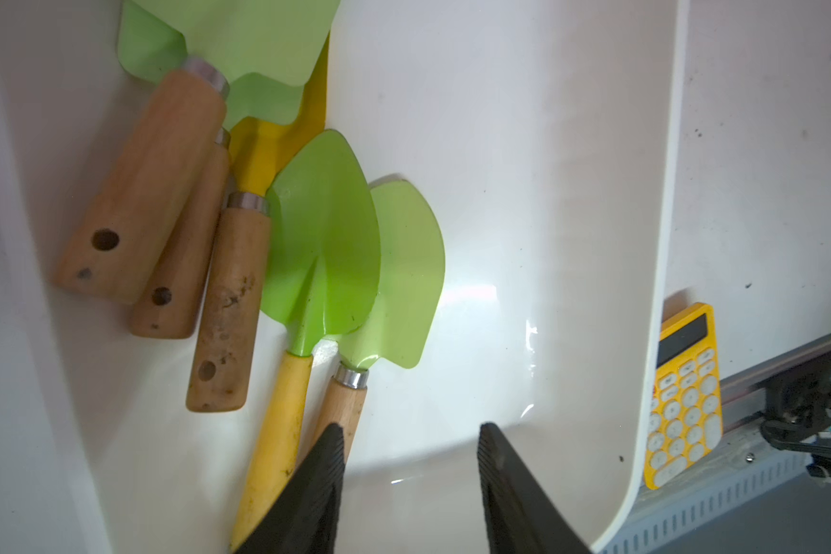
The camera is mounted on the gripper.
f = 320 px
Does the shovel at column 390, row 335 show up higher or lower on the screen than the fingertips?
higher
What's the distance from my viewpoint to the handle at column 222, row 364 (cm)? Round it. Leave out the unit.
13
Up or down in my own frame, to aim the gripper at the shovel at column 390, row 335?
down
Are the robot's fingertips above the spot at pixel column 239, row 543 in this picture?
yes
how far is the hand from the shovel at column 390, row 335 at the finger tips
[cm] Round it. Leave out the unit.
9
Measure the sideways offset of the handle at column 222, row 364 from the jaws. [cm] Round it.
left 7
